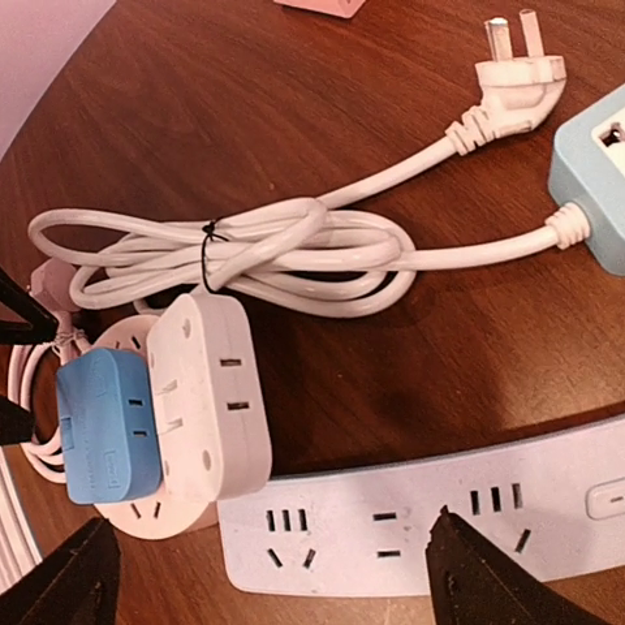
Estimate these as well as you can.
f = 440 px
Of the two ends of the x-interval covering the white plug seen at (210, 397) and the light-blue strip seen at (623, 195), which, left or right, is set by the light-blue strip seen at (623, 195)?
Right
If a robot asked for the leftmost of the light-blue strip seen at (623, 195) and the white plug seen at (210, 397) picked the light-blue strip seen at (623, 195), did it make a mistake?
Yes
